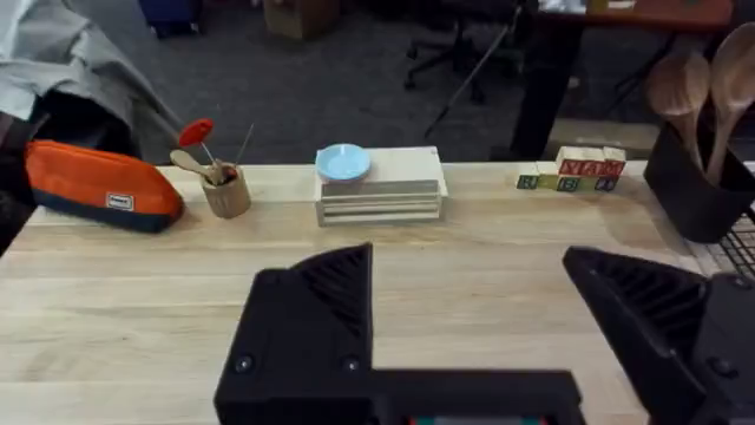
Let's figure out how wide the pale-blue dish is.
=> 79 millimeters
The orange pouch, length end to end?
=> 243 millimeters
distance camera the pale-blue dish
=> 624 millimeters
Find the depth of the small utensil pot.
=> 602 millimeters
